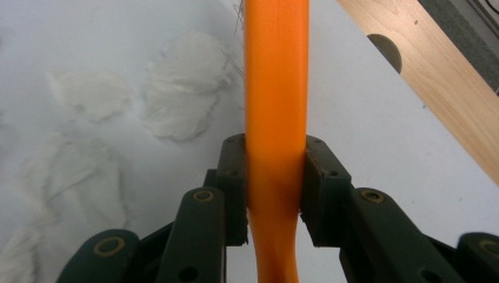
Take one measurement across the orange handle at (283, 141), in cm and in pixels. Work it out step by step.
Real span ≈ 2.1 cm
Edge pixels: (246, 141), (305, 141)
Apparent span = 305 - 246 = 59 px
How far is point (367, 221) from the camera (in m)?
0.061
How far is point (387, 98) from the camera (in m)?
0.208
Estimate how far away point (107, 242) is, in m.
0.058
